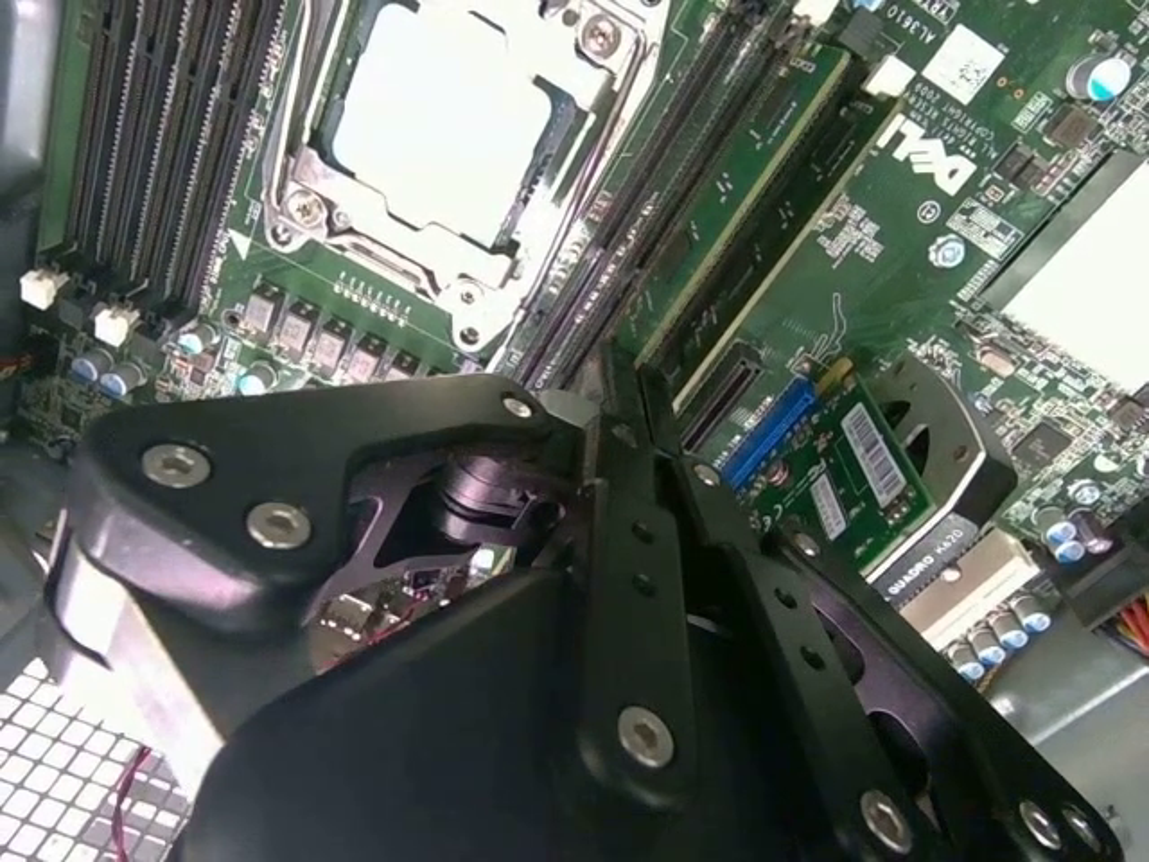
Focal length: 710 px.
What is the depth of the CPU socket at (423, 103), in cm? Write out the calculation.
True size ≈ 6.7 cm
Edges: (327, 50), (587, 194)
Size in the image = √((587 - 327)² + (194 - 50)²) = 297 px
Distance from the camera = focal length × true size / size in the image = 710 × 6.7 / 297 = 16.0 cm
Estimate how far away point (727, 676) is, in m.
0.09
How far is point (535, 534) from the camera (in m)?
0.12
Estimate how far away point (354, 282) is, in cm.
19.4
